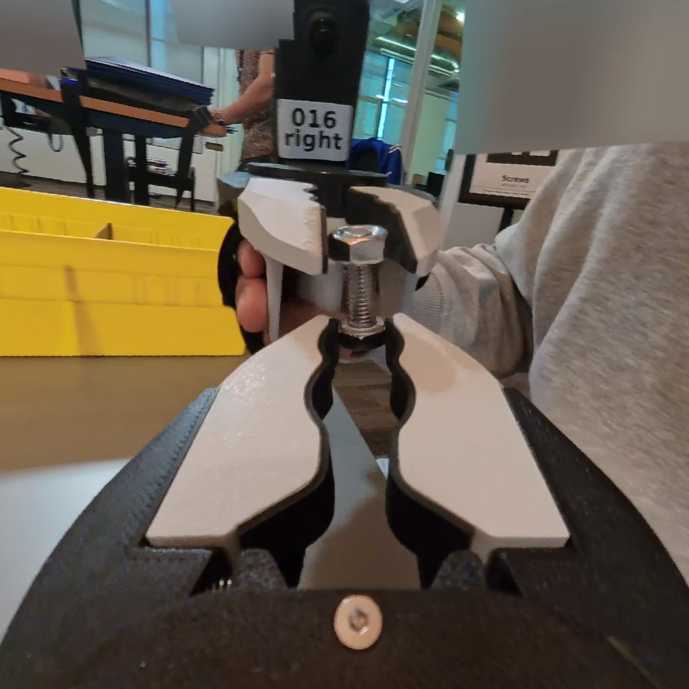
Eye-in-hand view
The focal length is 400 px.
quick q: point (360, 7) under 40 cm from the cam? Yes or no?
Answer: yes
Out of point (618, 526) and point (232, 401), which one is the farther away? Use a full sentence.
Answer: In terms of distance to the camera, between point (618, 526) and point (232, 401) the larger belongs to point (232, 401).
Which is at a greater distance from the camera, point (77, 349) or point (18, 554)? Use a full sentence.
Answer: Of point (77, 349) and point (18, 554), the more distant from the viewpoint is point (77, 349).
